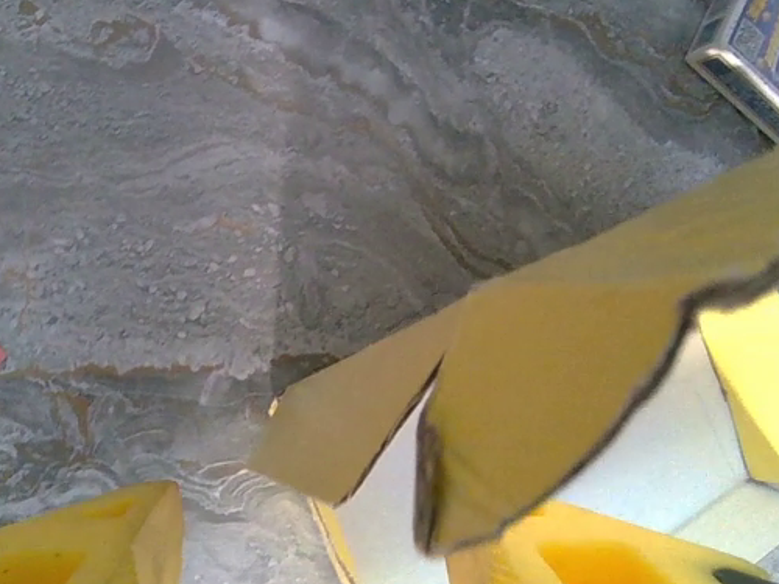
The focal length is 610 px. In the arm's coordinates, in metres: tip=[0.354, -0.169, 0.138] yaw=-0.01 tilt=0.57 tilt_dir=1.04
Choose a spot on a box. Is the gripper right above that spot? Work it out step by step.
Box: pixel (742, 45)
Where the gripper would land: (202, 399)
Offset right in the picture ~ 0.227 m
Offset up in the picture ~ 0.143 m
Picture right, in the arm's axes = (cos(yaw), sin(yaw)) = (cos(-0.01), sin(-0.01)) = (1.000, -0.010)
Picture up, in the arm's axes = (-sin(yaw), cos(yaw)) = (0.010, 1.000)
Move = offset right * picture right + offset up * picture up = 0.227 * (1.000, -0.010) + 0.143 * (0.010, 1.000) = (0.228, 0.141) m
Target = tip + move = (0.354, -0.169) + (0.228, 0.141) = (0.582, -0.028) m
Length of the move = sqrt(0.228**2 + 0.141**2) = 0.268 m
Lined up (within 0.02 m)? 0.268 >= 0.02, so no
